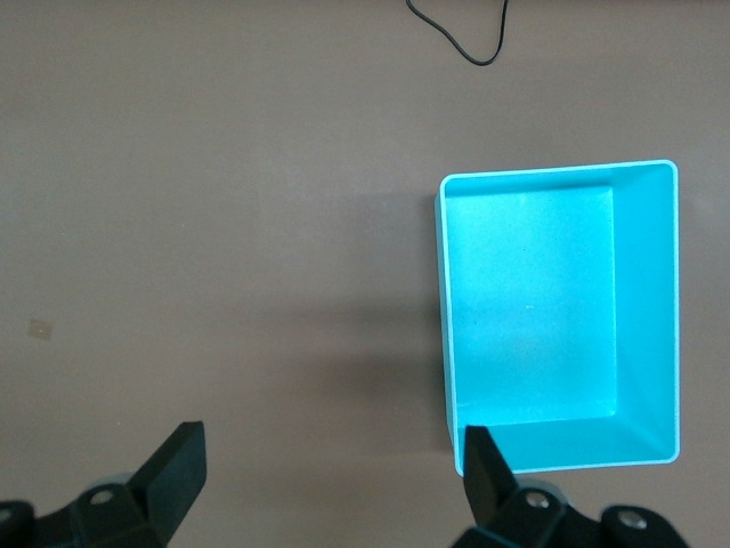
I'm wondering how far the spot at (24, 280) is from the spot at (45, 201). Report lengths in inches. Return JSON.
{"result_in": 4.0}
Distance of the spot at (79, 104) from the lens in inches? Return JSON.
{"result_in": 20.9}
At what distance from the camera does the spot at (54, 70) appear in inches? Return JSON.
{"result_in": 20.8}
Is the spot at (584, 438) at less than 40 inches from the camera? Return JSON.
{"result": true}
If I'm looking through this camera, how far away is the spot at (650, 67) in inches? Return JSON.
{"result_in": 20.8}
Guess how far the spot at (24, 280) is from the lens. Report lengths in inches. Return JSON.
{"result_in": 21.6}
